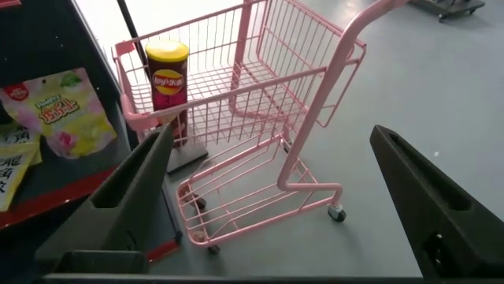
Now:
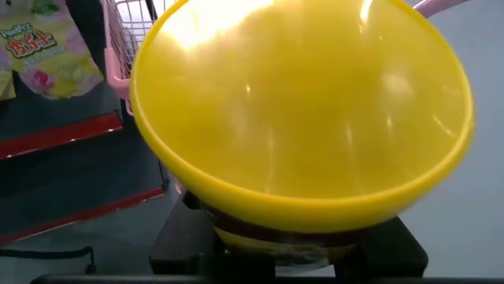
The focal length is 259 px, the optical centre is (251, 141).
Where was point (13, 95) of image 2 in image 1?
[40, 160]
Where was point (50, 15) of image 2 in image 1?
[75, 85]
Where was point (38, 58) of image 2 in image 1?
[64, 122]
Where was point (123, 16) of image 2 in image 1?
[131, 81]
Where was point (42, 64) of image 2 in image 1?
[66, 126]
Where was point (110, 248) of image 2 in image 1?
out of view
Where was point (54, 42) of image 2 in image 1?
[77, 106]
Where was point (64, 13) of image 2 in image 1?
[85, 82]
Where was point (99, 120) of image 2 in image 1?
[114, 169]
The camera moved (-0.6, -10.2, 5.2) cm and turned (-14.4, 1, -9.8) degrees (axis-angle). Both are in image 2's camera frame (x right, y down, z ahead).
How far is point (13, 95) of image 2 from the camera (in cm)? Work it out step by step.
Match in image 1: (40, 160)
Lens distortion: small
Without the rotation = (40, 160) rotated by (14.4, -1, 9.8) degrees = (31, 56)
Parallax in y = 56 - 95 = -39 px
Pixels from centre = 56 - 141 = -85 px
Depth = (focal length × move down - pixels from centre × move ahead) / parallax = (259 × (-10.2) - (-85) × 5.2) / (-39) = (-2641.8 - (-442)) / (-39) = -2199.8 / (-39) = 56.4 cm
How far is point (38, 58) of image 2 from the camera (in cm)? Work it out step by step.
Match in image 1: (64, 122)
Lens distortion: small
Without the rotation = (64, 122) rotated by (14.4, -1, 9.8) degrees = (56, 18)
Parallax in y = 18 - 58 = -40 px
Pixels from centre = 18 - 141 = -123 px
Depth = (focal length × move down - pixels from centre × move ahead) / parallax = (259 × (-10.2) - (-123) × 5.2) / (-40) = (-2641.8 - (-639.6)) / (-40) = -2002.2 / (-40) = 50.1 cm
